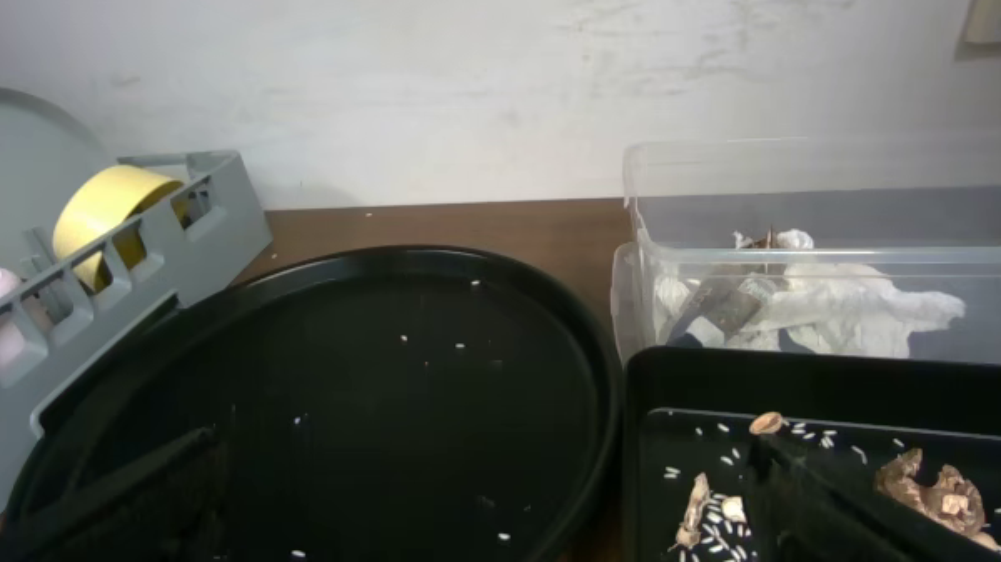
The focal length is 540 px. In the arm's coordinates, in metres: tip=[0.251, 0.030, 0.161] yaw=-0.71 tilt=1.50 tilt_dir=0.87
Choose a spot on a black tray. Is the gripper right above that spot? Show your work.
Black tray: at (866, 397)
Where the gripper would land: below the image
Offset right in the image ~ 0.193 m
Offset up in the image ~ 0.154 m
Image right, in the arm's axes = (cos(yaw), sin(yaw)) = (cos(-0.71), sin(-0.71)) = (0.758, -0.652)
Image up, in the arm's axes = (-sin(yaw), cos(yaw)) = (0.652, 0.758)
Move = offset right * image right + offset up * image up = 0.193 * (0.758, -0.652) + 0.154 * (0.652, 0.758) = (0.247, -0.009) m
Goal = tip + move = (0.251, 0.030) + (0.247, -0.009) = (0.498, 0.021) m
Length of the move = sqrt(0.247**2 + (-0.009)**2) = 0.247 m
Lined up (within 0.02 m)? 0.247 >= 0.02, so no
